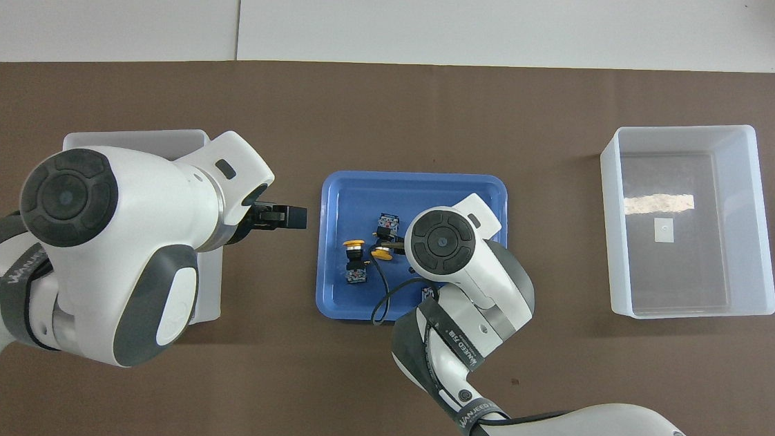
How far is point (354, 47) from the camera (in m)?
0.935
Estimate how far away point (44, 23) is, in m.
0.943
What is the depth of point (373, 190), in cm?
89.3
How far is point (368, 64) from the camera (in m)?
0.928
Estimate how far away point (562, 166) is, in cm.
90.4
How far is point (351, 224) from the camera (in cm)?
88.5
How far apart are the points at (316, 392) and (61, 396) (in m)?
0.442
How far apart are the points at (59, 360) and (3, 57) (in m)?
0.610
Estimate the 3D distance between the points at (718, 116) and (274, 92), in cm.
86.7
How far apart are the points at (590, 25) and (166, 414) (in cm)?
108.2
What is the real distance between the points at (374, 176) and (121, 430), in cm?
62.2
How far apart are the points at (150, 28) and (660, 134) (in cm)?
101.5
